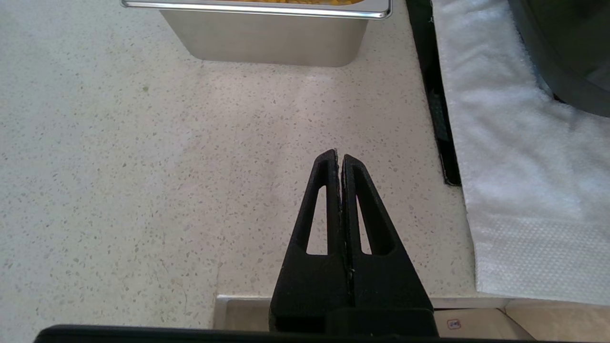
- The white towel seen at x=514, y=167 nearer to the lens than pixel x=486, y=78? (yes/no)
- Yes
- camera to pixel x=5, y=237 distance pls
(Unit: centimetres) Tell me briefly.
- Pixel x=5, y=237 sits 29.1 centimetres from the camera.
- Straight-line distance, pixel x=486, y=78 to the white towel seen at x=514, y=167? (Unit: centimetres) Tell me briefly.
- As the crow flies, pixel x=486, y=78 to the white towel seen at x=514, y=167 is 11.3 centimetres.
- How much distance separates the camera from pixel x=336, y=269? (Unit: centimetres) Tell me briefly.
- Pixel x=336, y=269 is at a depth of 8.0 centimetres.
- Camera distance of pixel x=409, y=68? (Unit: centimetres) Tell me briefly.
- Pixel x=409, y=68 is at a depth of 37.2 centimetres.
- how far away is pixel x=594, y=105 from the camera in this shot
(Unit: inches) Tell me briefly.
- Looking through the camera, pixel x=594, y=105 is about 11.1 inches away.
